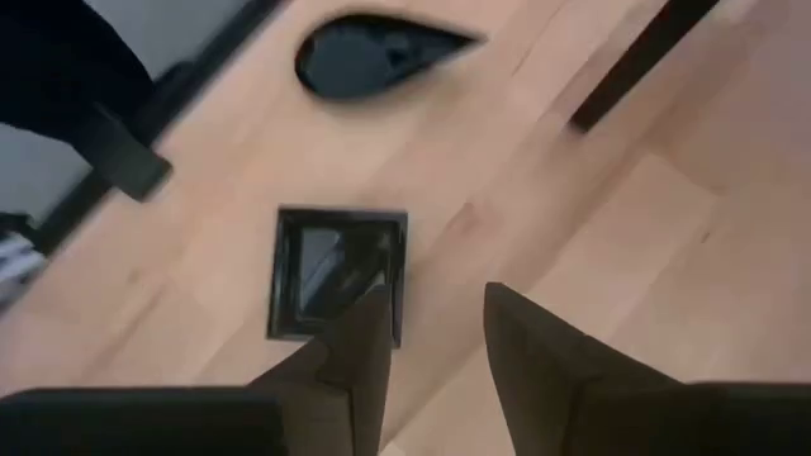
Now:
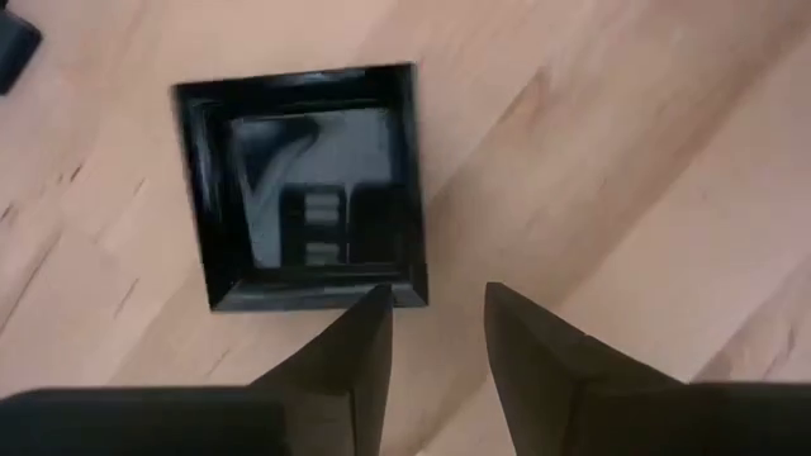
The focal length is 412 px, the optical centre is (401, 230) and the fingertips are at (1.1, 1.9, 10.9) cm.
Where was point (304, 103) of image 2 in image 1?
[344, 223]
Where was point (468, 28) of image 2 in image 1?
[427, 178]
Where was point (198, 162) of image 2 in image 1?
[279, 251]
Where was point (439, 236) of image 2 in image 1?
[409, 298]
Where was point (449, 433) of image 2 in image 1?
[413, 428]
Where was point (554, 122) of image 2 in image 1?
[476, 232]
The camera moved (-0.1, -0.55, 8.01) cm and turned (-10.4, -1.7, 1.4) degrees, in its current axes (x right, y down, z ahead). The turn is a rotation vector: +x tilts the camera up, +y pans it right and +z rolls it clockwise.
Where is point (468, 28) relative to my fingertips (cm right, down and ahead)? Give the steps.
Same point in image 1: (427, 178)
Lens distortion: small
With the camera's turn undone = (427, 178) rotated by (10.4, 1.7, -1.4) degrees = (438, 98)
Shift in y = 98 - 28 = 70 px
Pixels from centre = 98 - 230 = -132 px
Depth = (focal length * move down - pixels from centre * move ahead) / shift = (412 * (-0.55) - (-132) * 8.01) / 70 = (-226.6 - (-1057.32)) / 70 = 830.72 / 70 = 11.9 cm
Right of the camera = (x - centre x) * depth / focal length = (468 - 401) * 11.9 / 412 = 1.9 cm
Down from the camera = (y - centre y) * depth / focal length = (28 - 230) * 11.9 / 412 = -5.8 cm
Offset = (right, down, depth) - fingertips = (1.9, -5.8, 11.9) - (1.1, 1.9, 10.9) = (0.8, -7.7, 1.0) cm
Would the fingertips close on that exact spot? no
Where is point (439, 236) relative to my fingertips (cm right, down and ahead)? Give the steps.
Same point in image 1: (409, 298)
Lens distortion: small
With the camera's turn undone = (409, 298) rotated by (10.4, 1.7, -1.4) degrees = (422, 222)
Shift in x = 422 - 439 = -17 px
Pixels from centre = 422 - 401 = 21 px
Depth = (focal length * move right - pixels from centre * move ahead) / shift = (412 * (-0.1) - 21 * 8.01) / (-17) = (-41.2 - 168.21) / (-17) = -209.41 / (-17) = 12.3 cm
Right of the camera = (x - centre x) * depth / focal length = (439 - 401) * 12.3 / 412 = 1.1 cm
Down from the camera = (y - centre y) * depth / focal length = (236 - 230) * 12.3 / 412 = 0.2 cm
Offset = (right, down, depth) - fingertips = (1.1, 0.2, 12.3) - (1.1, 1.9, 10.9) = (0.0, -1.7, 1.4) cm
Would the fingertips close on that exact spot? no
